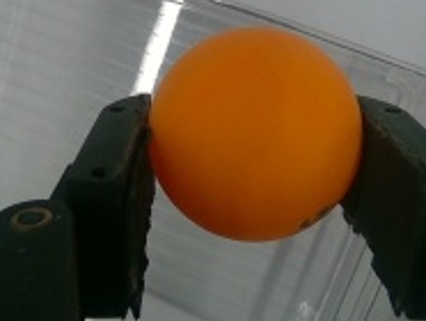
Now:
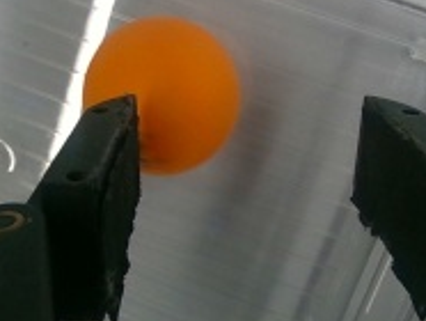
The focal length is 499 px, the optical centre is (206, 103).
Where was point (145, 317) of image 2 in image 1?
[210, 249]
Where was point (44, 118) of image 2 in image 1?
hidden
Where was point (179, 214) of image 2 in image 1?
hidden
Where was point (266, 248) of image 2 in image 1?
hidden
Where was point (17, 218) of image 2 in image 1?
on the gripper
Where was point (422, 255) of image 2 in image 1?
on the gripper
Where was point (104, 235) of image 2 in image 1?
on the gripper
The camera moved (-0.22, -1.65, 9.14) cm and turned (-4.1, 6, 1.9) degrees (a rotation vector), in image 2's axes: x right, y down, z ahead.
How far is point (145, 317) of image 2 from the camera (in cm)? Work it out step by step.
Same point in image 1: (210, 249)
Lens distortion: small
Without the rotation = (210, 249) rotated by (4.1, -6, -1.9) degrees = (162, 212)
Shift in y = 212 - 317 = -105 px
Pixels from centre = 212 - 103 = 109 px
Depth = (focal length * move down - pixels from centre * move ahead) / shift = (499 * (-1.65) - 109 * 9.14) / (-105) = (-823.35 - 996.26) / (-105) = -1819.61 / (-105) = 17.3 cm
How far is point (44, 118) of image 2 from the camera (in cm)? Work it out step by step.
Same point in image 1: hidden, so can't triangulate
Estimated depth: about 16.7 cm
